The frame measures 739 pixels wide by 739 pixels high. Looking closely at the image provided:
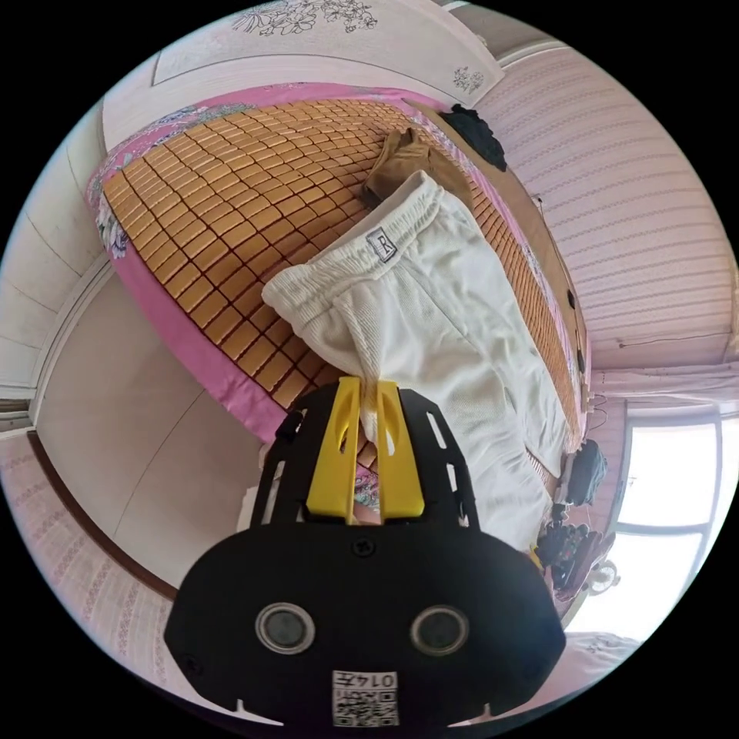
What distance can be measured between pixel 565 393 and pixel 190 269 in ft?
4.280

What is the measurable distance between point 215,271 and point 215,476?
0.710 meters

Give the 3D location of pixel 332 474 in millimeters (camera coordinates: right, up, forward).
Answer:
(-14, -33, 69)

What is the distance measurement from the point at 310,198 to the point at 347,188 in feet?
0.240

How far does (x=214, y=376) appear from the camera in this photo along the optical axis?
197mm

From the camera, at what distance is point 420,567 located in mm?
41

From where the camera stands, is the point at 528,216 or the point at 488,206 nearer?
the point at 488,206

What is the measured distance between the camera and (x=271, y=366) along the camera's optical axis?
212mm

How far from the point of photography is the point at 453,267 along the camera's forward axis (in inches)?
12.22

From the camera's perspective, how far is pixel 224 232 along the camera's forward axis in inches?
7.18

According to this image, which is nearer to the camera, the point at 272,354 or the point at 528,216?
the point at 272,354

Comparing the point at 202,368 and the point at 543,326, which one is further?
the point at 543,326

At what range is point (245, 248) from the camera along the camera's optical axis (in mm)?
198

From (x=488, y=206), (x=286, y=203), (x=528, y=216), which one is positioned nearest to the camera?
(x=286, y=203)

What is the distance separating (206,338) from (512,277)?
72.6 centimetres

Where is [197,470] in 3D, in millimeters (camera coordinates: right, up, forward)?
(-598, -319, 550)

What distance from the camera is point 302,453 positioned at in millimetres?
75

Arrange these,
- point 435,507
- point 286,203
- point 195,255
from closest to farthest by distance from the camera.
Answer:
point 435,507, point 195,255, point 286,203

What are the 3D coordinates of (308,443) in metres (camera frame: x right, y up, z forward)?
(-0.025, -0.025, 0.079)

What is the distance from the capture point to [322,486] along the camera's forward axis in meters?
0.065

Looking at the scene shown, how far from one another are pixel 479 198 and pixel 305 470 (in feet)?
2.716

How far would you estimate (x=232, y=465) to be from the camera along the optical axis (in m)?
0.614

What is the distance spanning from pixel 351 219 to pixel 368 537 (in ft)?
1.151
